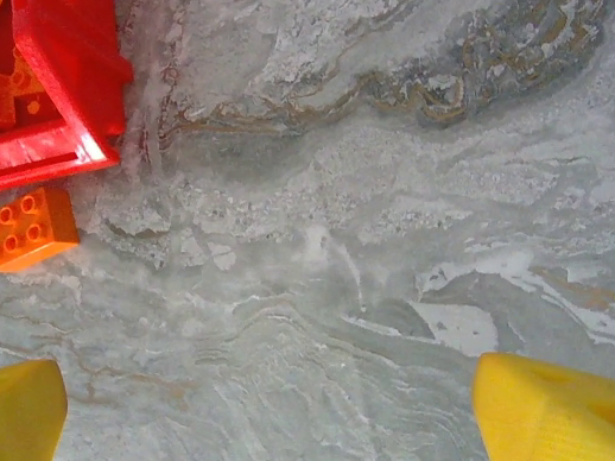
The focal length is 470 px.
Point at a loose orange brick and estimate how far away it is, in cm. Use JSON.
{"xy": [27, 228], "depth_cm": 23.9}
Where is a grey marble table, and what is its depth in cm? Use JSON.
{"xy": [357, 157], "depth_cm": 21.2}
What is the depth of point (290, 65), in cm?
22.9
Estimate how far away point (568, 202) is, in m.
0.182
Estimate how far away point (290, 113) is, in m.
0.225
